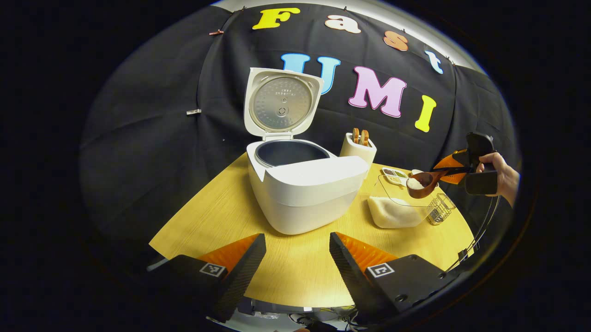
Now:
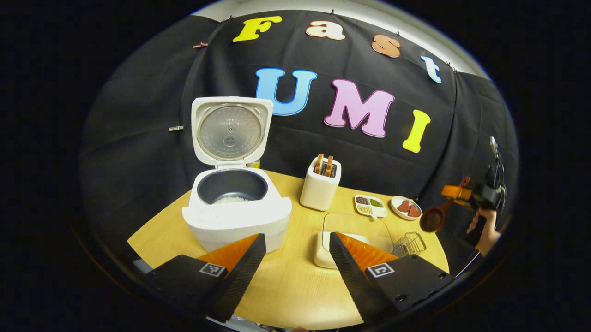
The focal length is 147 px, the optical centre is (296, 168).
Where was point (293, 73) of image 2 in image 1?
[318, 58]
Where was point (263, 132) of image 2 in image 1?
[312, 104]
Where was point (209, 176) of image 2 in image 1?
[264, 145]
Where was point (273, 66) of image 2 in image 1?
[297, 52]
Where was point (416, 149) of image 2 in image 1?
[426, 129]
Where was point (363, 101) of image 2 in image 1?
[381, 86]
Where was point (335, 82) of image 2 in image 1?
[356, 68]
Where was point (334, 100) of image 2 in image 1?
[357, 84]
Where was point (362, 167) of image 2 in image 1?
[382, 144]
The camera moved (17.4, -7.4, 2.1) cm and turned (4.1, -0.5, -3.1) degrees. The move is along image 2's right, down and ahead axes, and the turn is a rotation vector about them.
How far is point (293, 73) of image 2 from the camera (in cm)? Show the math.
Same point in image 1: (318, 58)
Lens distortion: too large to triangulate
Estimated depth ≈ 60.6 cm
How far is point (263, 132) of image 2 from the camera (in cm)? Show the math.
Same point in image 1: (312, 104)
Lens distortion: too large to triangulate
Estimated depth ≈ 44.6 cm
